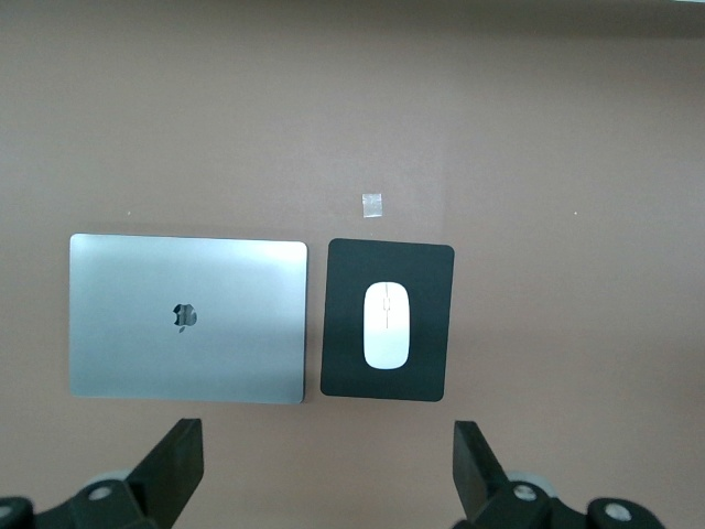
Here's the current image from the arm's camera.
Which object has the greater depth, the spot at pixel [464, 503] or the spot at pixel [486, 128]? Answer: The spot at pixel [486, 128].
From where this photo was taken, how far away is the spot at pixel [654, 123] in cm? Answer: ~54.2 centimetres.
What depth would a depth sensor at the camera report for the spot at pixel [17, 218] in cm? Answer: ~54.2 centimetres.
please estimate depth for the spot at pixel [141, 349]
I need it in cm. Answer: ~54.1 centimetres.
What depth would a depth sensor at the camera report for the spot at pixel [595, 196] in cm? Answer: ~54.6 centimetres.
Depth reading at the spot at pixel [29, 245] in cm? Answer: ~54.4 centimetres.
